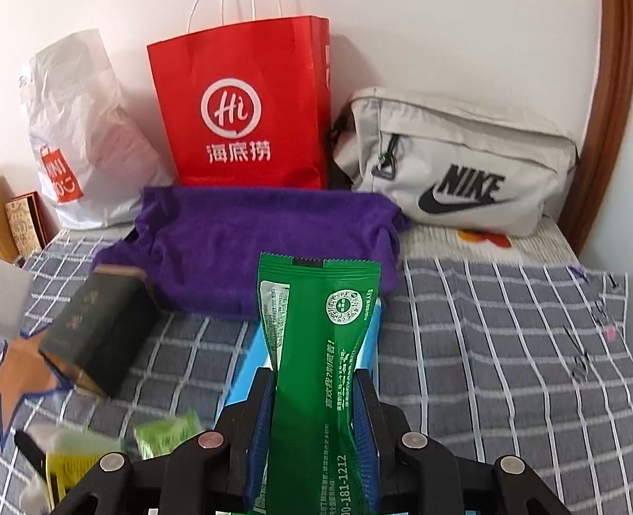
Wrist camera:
The spot at (238, 390) is at a depth of 201 millimetres.
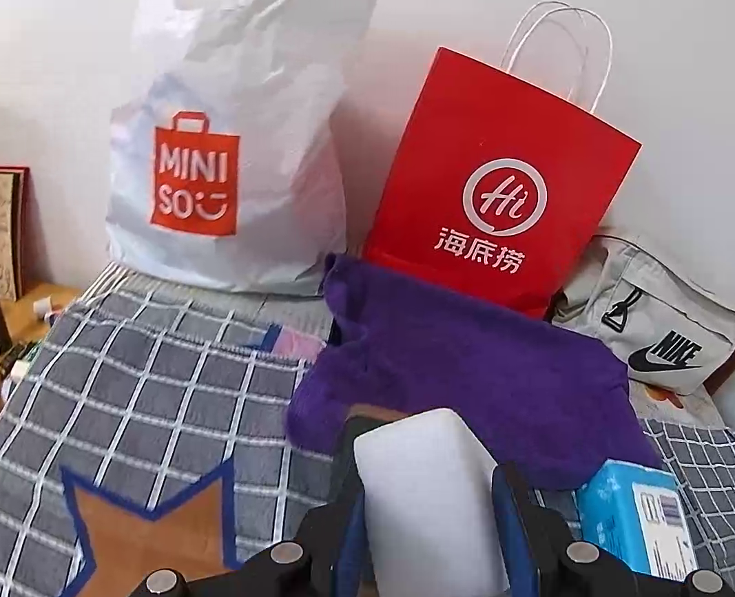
The spot at (264, 223) is at a depth of 341 millimetres.
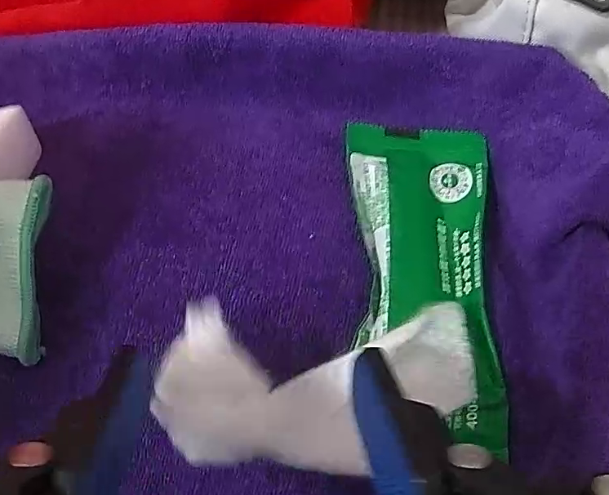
The spot at (257, 24) is at a depth of 194 millimetres.
